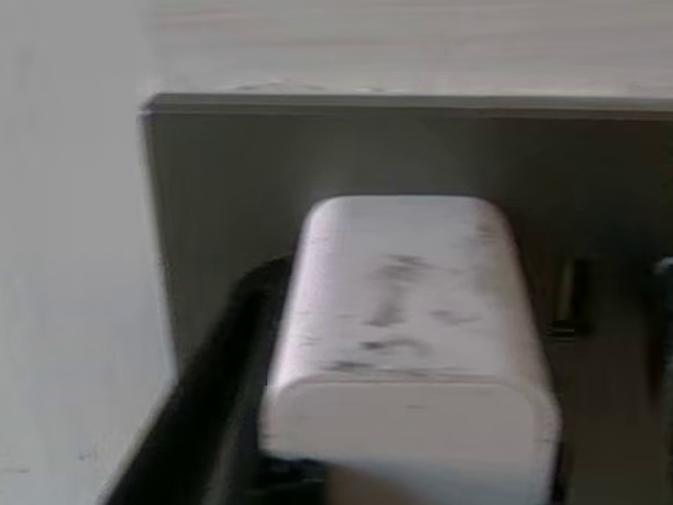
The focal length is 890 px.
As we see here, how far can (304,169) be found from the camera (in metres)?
0.125

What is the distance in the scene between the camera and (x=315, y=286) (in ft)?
0.348

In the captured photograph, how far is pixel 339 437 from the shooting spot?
90mm

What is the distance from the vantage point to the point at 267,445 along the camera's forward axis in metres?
0.092

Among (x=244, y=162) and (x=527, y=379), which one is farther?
(x=244, y=162)

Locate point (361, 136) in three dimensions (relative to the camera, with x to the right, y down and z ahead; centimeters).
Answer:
(0.3, -1.5, 12.2)

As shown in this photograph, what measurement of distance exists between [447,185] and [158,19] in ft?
0.149

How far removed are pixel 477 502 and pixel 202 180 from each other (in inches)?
2.36

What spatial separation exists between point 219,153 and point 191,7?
2.0 cm

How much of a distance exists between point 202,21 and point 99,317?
5.3 centimetres

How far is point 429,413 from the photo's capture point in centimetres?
8.9

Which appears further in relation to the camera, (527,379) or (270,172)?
(270,172)

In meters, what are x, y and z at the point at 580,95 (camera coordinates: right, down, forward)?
(0.034, -0.022, 0.123)

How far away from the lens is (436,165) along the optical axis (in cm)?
12.2

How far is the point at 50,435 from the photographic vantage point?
16.2 cm

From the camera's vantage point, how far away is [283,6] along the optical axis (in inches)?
4.85

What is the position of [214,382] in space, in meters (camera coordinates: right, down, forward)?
(-0.014, 0.015, 0.106)

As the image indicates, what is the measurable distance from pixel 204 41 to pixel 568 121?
5.1 cm

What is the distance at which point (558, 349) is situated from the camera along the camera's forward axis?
0.134 meters

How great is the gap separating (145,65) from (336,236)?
3.7cm
